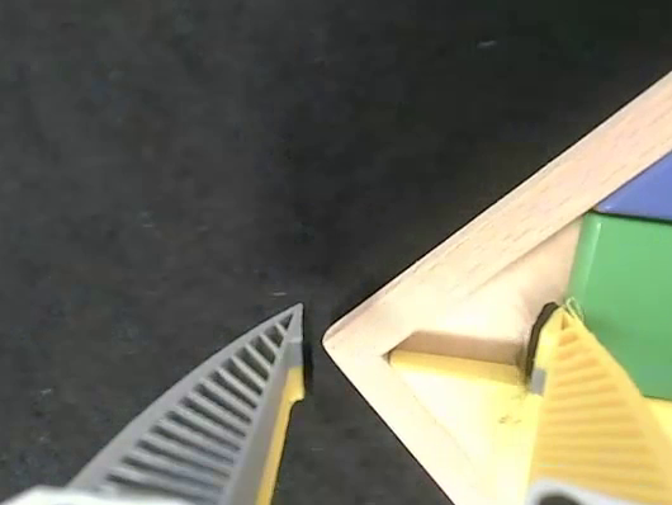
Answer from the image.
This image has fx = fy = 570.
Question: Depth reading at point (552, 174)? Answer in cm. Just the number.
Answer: 12.5

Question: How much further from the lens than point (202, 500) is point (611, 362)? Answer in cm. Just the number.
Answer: 2.5

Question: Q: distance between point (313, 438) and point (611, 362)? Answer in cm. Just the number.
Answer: 7.9

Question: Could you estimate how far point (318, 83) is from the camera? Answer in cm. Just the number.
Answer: 13.2

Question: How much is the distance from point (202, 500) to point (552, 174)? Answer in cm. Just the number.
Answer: 9.5

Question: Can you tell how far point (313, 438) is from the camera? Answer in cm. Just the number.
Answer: 15.2

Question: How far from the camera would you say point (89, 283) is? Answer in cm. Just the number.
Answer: 15.8

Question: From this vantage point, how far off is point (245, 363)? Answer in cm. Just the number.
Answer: 11.3

